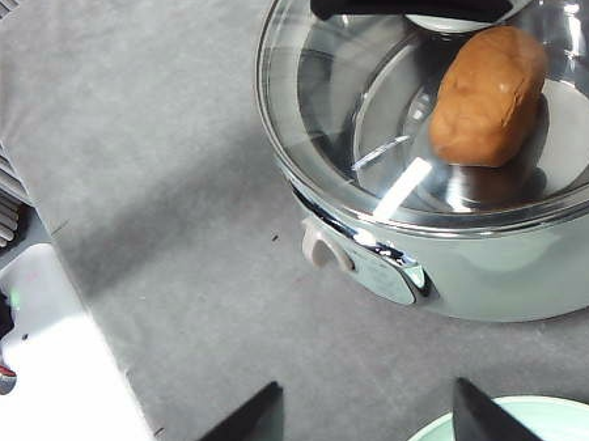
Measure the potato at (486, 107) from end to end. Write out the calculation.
Physical span ≈ 8.2 cm
Edge pixels: (471, 164), (509, 27)
Span in the image = √((509 - 471)² + (164 - 27)²) = 142 px
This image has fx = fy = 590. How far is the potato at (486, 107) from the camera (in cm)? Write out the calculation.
Depth = focal length × physical span / span in the image = 590 × 8.2 / 142 = 34.1 cm
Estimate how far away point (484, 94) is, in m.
0.321
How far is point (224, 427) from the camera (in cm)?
10.2
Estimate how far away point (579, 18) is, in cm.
37.3
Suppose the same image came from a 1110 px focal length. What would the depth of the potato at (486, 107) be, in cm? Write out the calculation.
Depth = focal length × physical span / span in the image = 1110 × 8.2 / 142 = 64.1 cm
